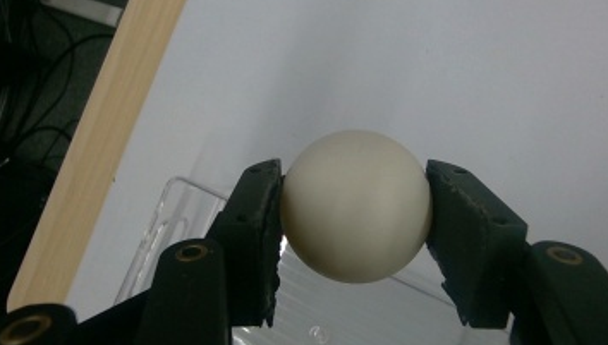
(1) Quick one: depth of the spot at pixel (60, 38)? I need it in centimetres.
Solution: 138.5
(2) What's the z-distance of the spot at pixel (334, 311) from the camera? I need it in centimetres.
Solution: 29.4
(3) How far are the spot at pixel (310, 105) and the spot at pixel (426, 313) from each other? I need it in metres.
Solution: 0.190
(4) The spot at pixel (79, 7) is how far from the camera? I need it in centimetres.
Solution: 133.9
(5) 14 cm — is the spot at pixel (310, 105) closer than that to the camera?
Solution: No
